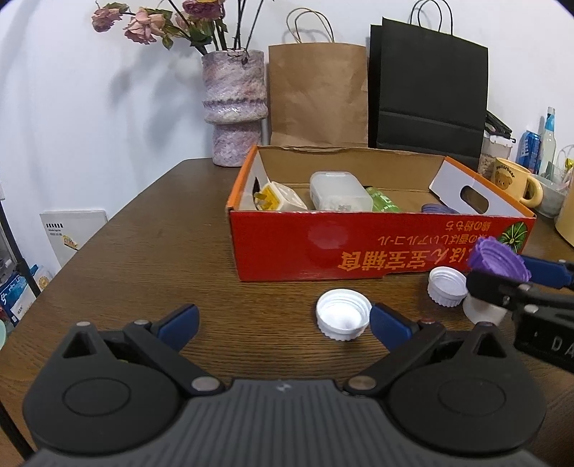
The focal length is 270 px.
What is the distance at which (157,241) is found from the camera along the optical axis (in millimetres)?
296

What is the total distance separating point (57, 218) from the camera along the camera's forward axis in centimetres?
76.5

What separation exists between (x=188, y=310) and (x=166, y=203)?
312mm

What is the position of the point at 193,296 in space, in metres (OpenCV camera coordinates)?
(-0.080, 0.049, 0.221)

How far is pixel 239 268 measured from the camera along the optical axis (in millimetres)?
227

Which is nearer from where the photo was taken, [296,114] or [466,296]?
[466,296]

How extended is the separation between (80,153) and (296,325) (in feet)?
2.86

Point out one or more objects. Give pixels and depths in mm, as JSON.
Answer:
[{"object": "black paper bag", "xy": [428, 83], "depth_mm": 407}, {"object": "dark wooden table", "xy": [143, 273], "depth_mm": 245}, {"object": "upturned white ribbed plastic cap", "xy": [343, 319], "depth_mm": 183}, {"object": "green cylinder", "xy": [384, 201], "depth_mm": 308}, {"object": "brown paper bag", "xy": [317, 93], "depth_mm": 486}, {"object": "yellow-and-cream plug adapter", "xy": [278, 199], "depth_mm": 277}]

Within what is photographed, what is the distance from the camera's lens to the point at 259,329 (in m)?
0.19

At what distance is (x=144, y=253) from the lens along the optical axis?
276 mm

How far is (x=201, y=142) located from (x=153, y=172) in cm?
17.4

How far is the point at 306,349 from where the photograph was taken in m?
0.18

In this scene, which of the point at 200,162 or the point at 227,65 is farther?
the point at 200,162

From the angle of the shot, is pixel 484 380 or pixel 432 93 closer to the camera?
pixel 484 380

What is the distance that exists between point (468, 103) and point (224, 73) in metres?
0.50

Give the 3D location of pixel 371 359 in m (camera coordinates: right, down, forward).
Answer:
(0.060, 0.083, 0.166)

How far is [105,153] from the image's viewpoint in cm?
64.1

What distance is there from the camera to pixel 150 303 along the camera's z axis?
0.21m
